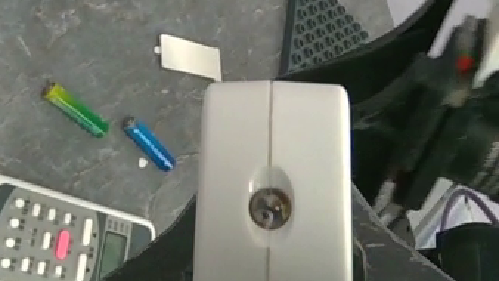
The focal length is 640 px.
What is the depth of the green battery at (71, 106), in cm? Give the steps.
Physical size ≈ 4.5 cm
Edge pixels: (46, 86), (105, 135)
Size in pixels = √((105 − 46)² + (135 − 86)²) = 77 px
Distance from the camera = focal length × physical size ÷ size in pixels = 640 × 4.5 ÷ 77 = 37.4 cm
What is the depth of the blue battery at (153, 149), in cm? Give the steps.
Physical size ≈ 4.5 cm
Edge pixels: (127, 119), (171, 169)
Size in pixels = √((171 − 127)² + (169 − 119)²) = 67 px
Distance from the camera = focal length × physical size ÷ size in pixels = 640 × 4.5 ÷ 67 = 43.0 cm
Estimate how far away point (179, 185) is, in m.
0.426
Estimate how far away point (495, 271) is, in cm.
50.8
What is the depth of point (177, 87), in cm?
44.5
